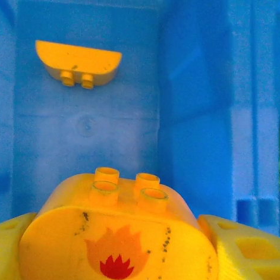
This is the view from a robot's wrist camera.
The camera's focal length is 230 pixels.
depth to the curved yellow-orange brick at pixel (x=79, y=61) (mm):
172
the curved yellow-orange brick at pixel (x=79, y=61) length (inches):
2.1
